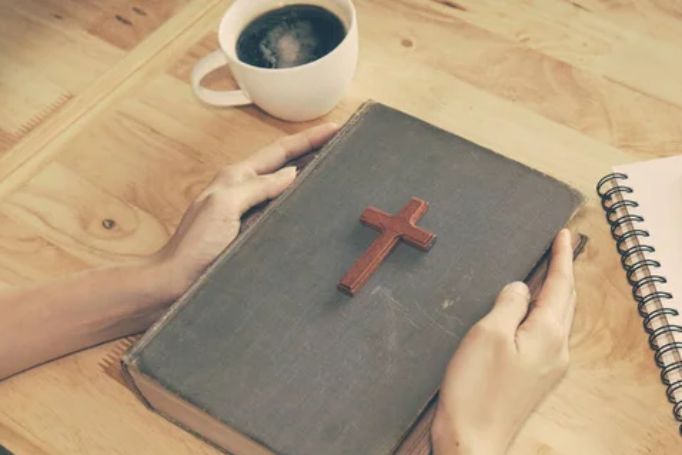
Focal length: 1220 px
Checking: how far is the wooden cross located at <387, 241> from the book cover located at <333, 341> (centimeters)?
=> About 7.5 centimeters apart.
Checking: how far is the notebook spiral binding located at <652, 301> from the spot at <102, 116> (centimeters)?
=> About 44.1 centimeters apart.
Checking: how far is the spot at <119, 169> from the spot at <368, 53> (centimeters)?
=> About 21.4 centimeters apart.
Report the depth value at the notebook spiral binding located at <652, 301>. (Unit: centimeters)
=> The camera is 79.9 centimeters from the notebook spiral binding located at <652, 301>.
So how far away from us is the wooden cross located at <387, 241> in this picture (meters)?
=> The camera is 0.776 meters from the wooden cross located at <387, 241>.
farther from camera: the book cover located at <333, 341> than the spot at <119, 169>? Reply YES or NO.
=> NO
